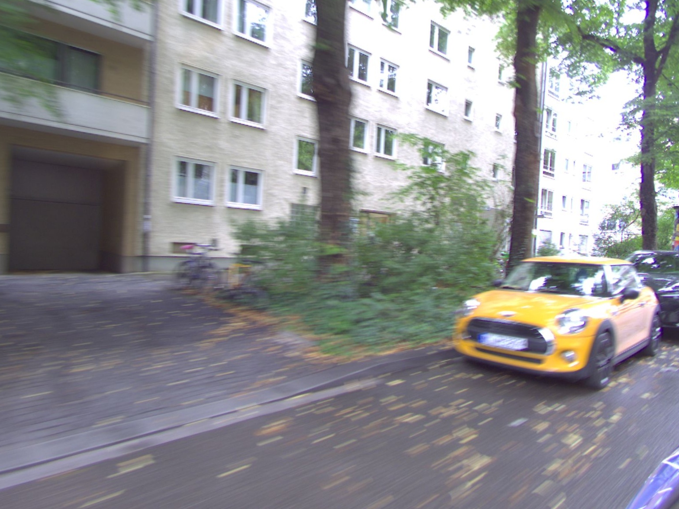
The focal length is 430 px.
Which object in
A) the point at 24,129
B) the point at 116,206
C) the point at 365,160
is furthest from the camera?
the point at 365,160

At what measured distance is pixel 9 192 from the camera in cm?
1305

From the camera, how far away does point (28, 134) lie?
35.2 ft

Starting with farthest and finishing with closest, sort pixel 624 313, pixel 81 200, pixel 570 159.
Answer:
pixel 570 159, pixel 81 200, pixel 624 313

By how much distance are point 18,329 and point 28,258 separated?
9603 millimetres

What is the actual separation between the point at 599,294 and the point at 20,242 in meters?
15.6

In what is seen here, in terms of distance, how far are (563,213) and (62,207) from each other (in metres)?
30.2

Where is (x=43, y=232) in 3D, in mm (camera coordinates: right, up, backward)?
(-9637, 682, -13810)

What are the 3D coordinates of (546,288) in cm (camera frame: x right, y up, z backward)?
(266, -42, -560)

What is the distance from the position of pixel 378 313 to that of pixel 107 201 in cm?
1138

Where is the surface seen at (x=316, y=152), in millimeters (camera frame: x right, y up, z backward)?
(-337, 1407, -6101)

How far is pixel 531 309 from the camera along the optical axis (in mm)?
4954

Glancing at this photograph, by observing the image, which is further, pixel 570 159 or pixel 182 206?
pixel 570 159

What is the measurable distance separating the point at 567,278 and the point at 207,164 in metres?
11.2

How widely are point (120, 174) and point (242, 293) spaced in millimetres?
7300

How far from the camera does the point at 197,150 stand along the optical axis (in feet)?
44.5

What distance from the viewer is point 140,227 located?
12.6 metres

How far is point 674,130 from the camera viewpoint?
553 inches

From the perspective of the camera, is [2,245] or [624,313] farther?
[2,245]

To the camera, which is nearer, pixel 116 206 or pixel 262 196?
pixel 116 206

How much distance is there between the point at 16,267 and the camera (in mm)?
13392

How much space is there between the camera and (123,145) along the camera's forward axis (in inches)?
479

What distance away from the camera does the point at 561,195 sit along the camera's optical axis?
30434 millimetres
